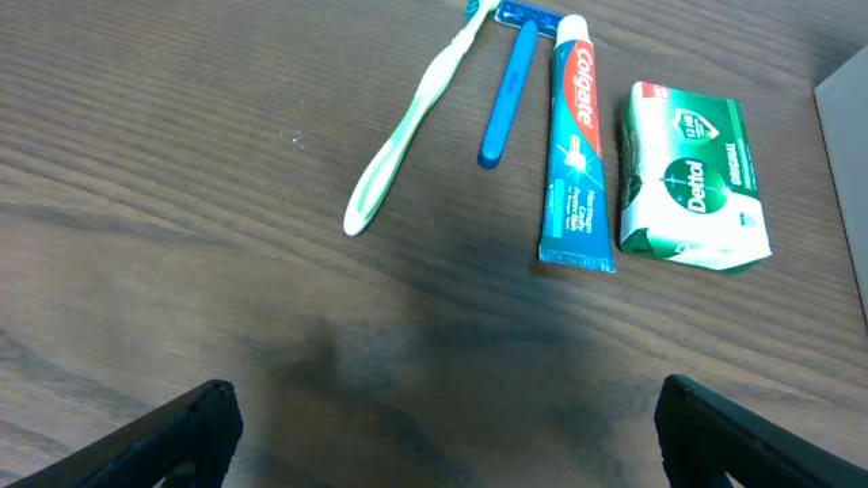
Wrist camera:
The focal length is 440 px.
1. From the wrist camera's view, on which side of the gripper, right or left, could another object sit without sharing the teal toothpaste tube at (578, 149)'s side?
left
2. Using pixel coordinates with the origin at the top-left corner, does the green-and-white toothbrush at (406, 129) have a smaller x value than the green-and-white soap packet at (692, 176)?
yes
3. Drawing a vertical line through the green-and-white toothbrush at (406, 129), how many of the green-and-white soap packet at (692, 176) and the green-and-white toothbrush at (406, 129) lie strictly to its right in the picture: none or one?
one
